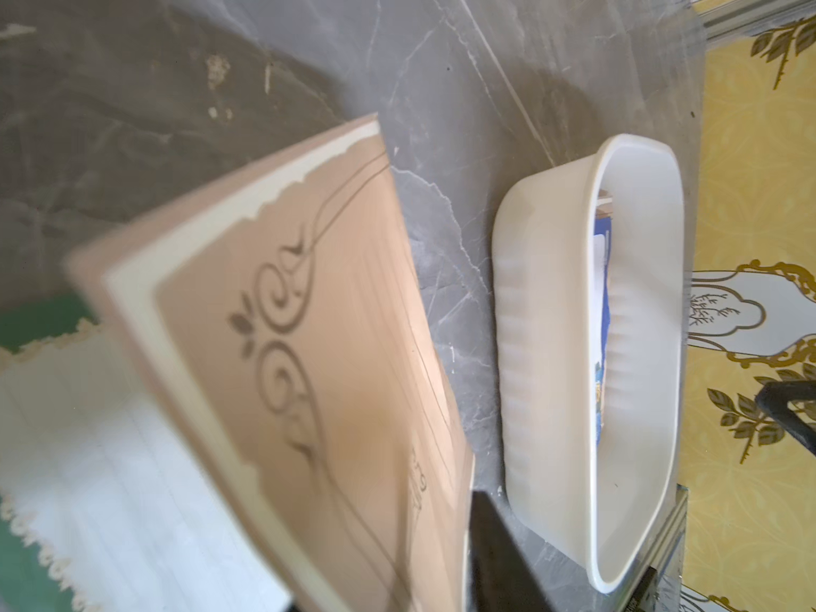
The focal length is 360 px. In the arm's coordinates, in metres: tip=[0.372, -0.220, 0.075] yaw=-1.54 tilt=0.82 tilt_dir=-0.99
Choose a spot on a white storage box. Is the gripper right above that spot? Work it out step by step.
White storage box: pixel (587, 494)
Going straight down, the gripper lands at: (306, 435)
Error right in the picture ≈ 0.119 m
Error up in the picture ≈ -0.044 m
Picture right, in the arm's axes = (cos(yaw), sin(yaw)) = (cos(-1.54), sin(-1.54)) = (0.031, -1.000)
Picture up, in the arm's axes = (-sin(yaw), cos(yaw)) = (1.000, 0.031)
Move = error right * picture right + error up * picture up = 0.119 * (0.031, -1.000) + (-0.044) * (1.000, 0.031) = (-0.040, -0.120) m
Goal = tip + move = (0.372, -0.220) + (-0.040, -0.120) = (0.332, -0.340) m
Length of the move = sqrt((-0.040)^2 + (-0.120)^2) = 0.126 m
Lined up (within 0.02 m)? 0.126 >= 0.02, so no
